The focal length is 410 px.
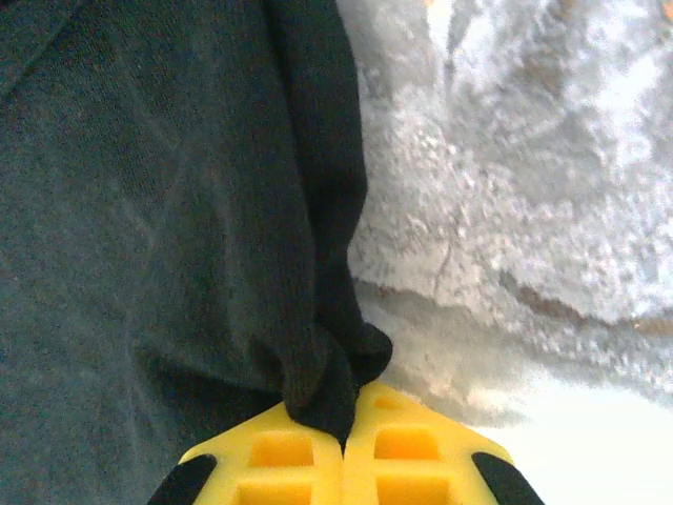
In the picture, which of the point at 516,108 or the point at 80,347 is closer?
the point at 516,108

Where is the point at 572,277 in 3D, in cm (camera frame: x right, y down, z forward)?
(4.1, 0.4, 7.1)

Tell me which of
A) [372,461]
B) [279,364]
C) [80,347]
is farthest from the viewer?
[80,347]

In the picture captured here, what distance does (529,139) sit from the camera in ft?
0.21

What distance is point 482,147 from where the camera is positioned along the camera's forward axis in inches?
2.69

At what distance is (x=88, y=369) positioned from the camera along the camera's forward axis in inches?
5.31

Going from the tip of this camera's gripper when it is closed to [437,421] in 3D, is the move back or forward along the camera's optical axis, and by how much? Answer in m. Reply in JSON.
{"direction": "back", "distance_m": 0.021}

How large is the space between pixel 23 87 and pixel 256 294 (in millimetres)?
84

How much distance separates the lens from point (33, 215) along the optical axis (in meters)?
0.12

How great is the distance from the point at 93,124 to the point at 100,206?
0.070ft

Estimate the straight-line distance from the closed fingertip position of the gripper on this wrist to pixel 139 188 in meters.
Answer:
0.07

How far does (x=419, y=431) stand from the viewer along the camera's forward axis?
71 millimetres

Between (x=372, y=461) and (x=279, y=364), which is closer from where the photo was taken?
(x=372, y=461)

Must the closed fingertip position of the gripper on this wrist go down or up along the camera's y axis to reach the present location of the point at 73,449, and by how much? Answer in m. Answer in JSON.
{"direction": "down", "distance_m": 0.039}

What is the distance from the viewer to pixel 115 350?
0.413ft

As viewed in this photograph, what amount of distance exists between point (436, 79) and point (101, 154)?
0.08m

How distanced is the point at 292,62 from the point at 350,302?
4.7 cm

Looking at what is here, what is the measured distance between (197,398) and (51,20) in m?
0.10

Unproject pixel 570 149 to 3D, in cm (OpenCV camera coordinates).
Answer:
(3.7, -1.6, 6.4)

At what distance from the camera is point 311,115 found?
73mm

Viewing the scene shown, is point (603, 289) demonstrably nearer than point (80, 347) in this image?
Yes

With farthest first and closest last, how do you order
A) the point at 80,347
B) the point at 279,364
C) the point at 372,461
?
the point at 80,347, the point at 279,364, the point at 372,461

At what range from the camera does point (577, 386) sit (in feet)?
0.26

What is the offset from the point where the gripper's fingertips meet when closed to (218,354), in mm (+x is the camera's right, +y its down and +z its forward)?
(-29, -11, 4)

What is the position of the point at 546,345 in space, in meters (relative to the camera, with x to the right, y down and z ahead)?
(0.040, 0.018, 0.077)

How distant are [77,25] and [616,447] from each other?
145 mm

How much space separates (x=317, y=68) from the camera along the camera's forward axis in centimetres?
7.1
